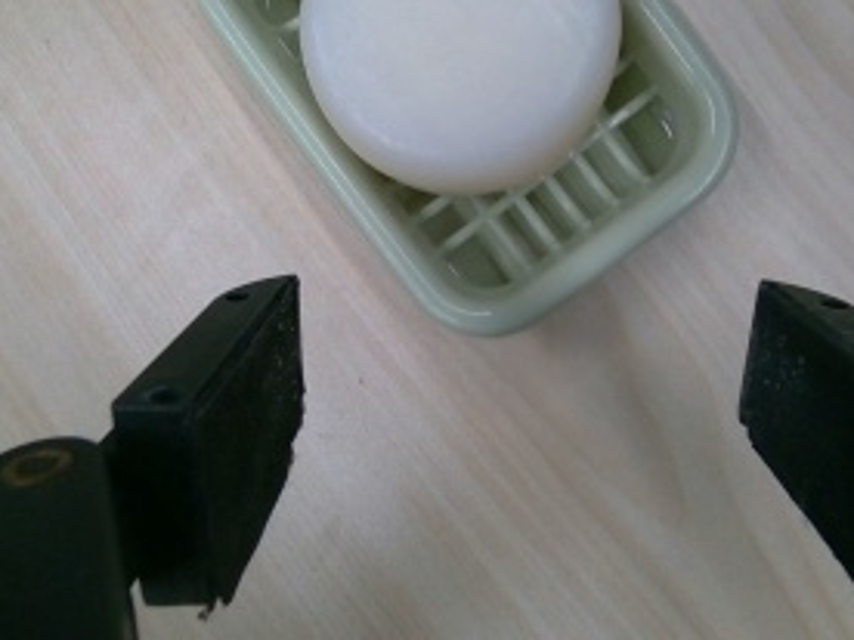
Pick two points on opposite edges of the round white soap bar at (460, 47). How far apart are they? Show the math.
Physical size: about 6.2 cm
Edges: (301, 47), (617, 47)
Size in the image = 617 - 301 = 316 px
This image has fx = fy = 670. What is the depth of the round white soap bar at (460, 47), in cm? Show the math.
Depth = focal length * physical size / size in the image = 670 * 6.2 / 316 = 13.1 cm
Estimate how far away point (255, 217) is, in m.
0.187
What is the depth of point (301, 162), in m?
0.185
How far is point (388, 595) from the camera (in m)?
0.187
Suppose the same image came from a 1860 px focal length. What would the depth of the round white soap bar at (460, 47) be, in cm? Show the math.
Depth = focal length * physical size / size in the image = 1860 * 6.2 / 316 = 36.5 cm
